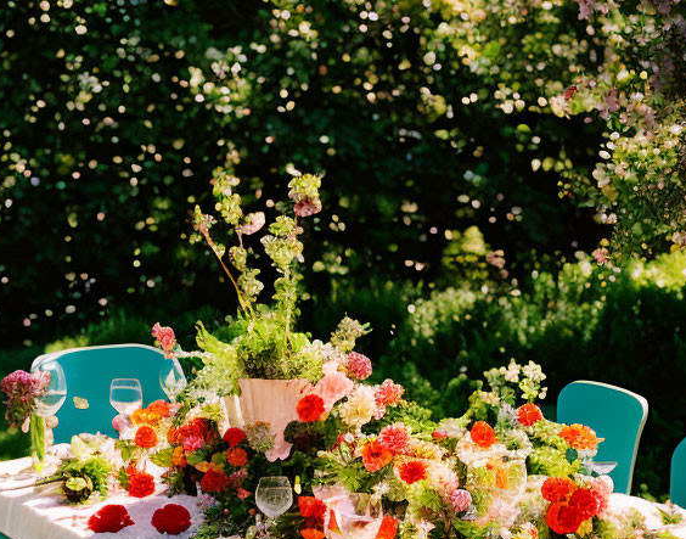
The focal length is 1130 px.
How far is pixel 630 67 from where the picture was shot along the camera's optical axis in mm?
4194

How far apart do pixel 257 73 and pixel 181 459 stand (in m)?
4.52

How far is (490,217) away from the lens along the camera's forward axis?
25.4 feet

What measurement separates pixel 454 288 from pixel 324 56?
69.2 inches

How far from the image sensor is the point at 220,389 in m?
3.09

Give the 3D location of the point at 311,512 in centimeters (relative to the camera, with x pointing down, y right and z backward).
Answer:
(59, -7, -278)

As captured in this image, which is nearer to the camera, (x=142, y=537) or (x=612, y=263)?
(x=142, y=537)

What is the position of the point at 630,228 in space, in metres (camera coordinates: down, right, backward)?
(-0.17, 1.18, -4.58)

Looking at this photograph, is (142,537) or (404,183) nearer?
(142,537)

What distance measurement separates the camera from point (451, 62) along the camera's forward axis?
24.0 ft

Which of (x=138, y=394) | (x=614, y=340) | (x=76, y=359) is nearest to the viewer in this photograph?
(x=138, y=394)

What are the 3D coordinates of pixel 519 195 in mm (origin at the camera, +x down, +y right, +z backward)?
(-502, 1198, -7596)

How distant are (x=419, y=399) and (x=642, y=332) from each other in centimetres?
149

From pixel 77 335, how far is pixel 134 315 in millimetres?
743

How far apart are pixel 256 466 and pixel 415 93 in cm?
486

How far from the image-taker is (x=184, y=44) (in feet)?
24.0

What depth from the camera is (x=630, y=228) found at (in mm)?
4580

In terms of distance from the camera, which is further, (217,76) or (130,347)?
(217,76)

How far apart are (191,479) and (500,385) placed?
36.5 inches

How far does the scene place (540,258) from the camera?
772cm

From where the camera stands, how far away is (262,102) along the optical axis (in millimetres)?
7348

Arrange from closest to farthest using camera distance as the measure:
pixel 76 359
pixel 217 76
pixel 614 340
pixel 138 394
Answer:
pixel 138 394, pixel 76 359, pixel 614 340, pixel 217 76

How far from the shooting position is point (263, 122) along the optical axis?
739 centimetres
